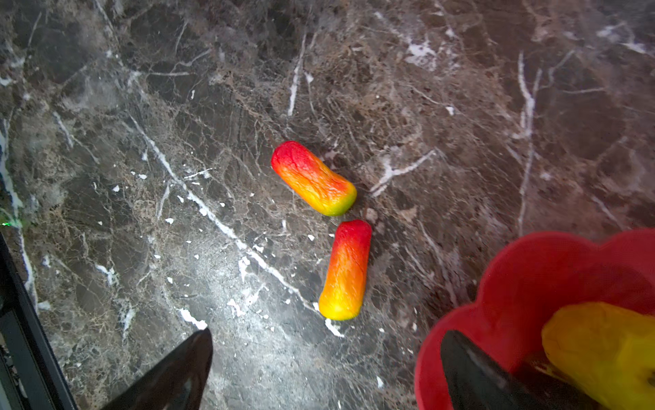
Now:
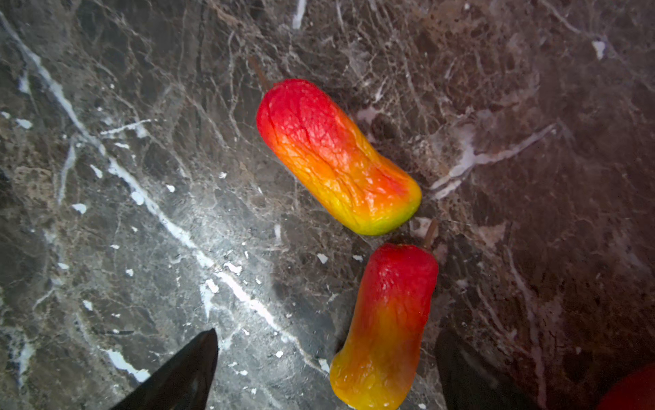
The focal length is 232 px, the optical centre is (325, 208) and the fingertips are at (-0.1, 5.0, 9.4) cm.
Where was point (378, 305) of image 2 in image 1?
[338, 249]
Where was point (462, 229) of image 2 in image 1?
[391, 212]
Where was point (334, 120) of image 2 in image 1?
[308, 157]
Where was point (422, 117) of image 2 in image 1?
[360, 153]
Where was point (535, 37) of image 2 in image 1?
[415, 108]
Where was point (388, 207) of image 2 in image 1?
[338, 197]
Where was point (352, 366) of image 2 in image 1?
[327, 287]
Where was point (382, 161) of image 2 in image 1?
[333, 174]
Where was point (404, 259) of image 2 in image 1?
[349, 223]
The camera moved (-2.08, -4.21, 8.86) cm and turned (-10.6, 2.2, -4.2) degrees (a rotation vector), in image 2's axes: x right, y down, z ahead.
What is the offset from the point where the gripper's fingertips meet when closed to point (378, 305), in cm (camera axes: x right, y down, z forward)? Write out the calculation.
In image 1: (338, 249)
Lens distortion: small
Without the rotation = (338, 249) rotated by (10.6, -2.2, 4.2) degrees = (328, 206)
Parallax in y = 206 - 305 = -99 px
Pixels from centre = 206 - 208 = -2 px
Depth = (focal length * move down - pixels from centre * move ahead) / parallax = (232 * (-4.21) - (-2) * 8.86) / (-99) = (-976.72 - (-17.72)) / (-99) = -959 / (-99) = 9.7 cm
Right of the camera ~ 2.2 cm
Down from the camera ~ 3.8 cm
From the fingertips = (right, down, depth) - fingertips = (2.2, 3.8, 9.7) - (-0.1, 5.0, 9.4) = (2.3, -1.2, 0.3) cm
Between the fingers? maybe
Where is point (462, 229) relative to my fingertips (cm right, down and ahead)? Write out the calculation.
In image 1: (391, 212)
Lens distortion: small
Without the rotation = (391, 212) rotated by (10.6, -2.2, 4.2) degrees = (383, 173)
Parallax in x = 383 - 462 = -79 px
Pixels from centre = 383 - 325 = 58 px
Depth = (focal length * move right - pixels from centre * move ahead) / parallax = (232 * (-2.08) - 58 * 8.86) / (-79) = (-482.56 - 513.88) / (-79) = -996.44 / (-79) = 12.6 cm
Right of the camera = (x - centre x) * depth / focal length = (462 - 325) * 12.6 / 232 = 7.4 cm
Down from the camera = (y - centre y) * depth / focal length = (229 - 208) * 12.6 / 232 = 1.1 cm
From the fingertips = (right, down, depth) - fingertips = (7.4, 1.1, 12.6) - (-0.1, 5.0, 9.4) = (7.5, -3.9, 3.2) cm
Between the fingers? no
